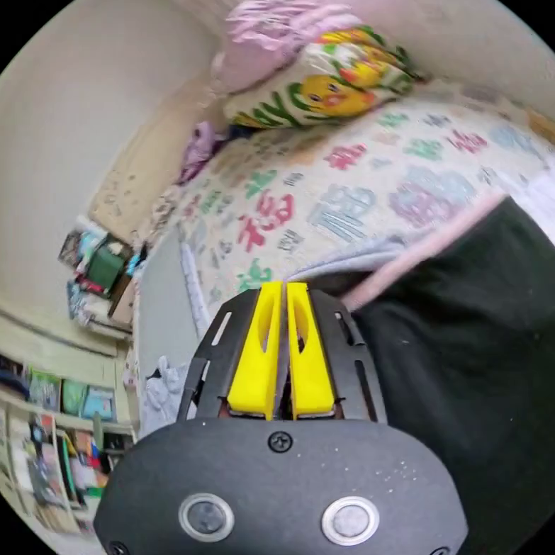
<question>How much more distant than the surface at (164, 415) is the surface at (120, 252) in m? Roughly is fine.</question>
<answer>1.1 meters</answer>
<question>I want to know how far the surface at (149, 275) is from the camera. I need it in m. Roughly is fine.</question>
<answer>1.1 meters</answer>
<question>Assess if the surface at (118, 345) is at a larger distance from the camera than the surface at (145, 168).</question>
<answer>Yes</answer>
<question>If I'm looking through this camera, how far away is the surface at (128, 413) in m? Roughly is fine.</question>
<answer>1.5 meters</answer>
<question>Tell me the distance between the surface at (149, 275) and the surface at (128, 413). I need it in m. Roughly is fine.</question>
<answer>1.8 meters</answer>
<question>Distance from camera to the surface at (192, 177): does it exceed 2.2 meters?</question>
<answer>No</answer>
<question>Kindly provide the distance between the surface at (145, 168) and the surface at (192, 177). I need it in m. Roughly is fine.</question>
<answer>0.5 meters</answer>
